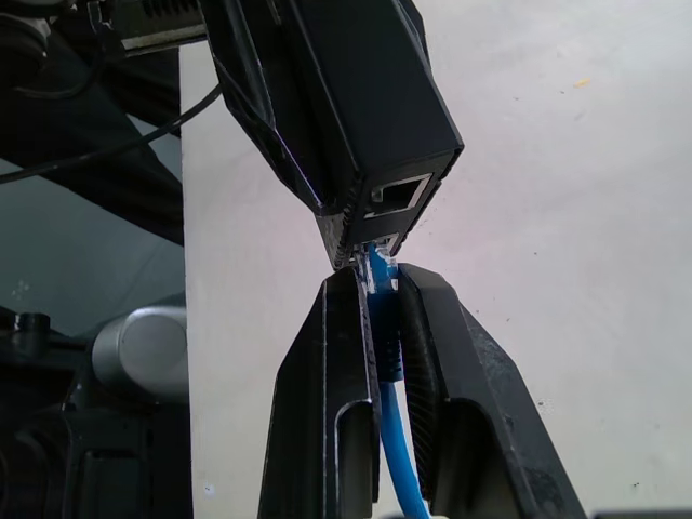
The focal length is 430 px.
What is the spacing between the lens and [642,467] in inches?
5.96

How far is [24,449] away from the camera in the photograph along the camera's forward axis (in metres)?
0.291

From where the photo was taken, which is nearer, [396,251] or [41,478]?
[396,251]

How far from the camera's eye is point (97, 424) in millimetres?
322

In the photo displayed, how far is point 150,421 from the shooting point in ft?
1.171

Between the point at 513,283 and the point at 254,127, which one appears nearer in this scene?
the point at 254,127

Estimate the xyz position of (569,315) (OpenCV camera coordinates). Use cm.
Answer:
(9.9, 2.4, 18.3)

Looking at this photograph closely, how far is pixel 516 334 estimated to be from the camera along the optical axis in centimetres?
18.7

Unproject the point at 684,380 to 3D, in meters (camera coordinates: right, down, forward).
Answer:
(0.129, 0.045, 0.159)

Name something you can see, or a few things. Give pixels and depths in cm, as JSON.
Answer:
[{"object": "rigid small black box", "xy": [357, 108], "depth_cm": 6.9}]

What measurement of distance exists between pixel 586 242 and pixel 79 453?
34.5 centimetres

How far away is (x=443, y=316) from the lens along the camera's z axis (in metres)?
0.074

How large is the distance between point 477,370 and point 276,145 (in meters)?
0.053

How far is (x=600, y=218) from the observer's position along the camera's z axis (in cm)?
19.7

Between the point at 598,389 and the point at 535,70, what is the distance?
17.8cm

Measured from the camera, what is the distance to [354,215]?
78 mm

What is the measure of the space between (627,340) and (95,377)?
389 mm

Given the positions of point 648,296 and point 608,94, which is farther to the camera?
point 608,94
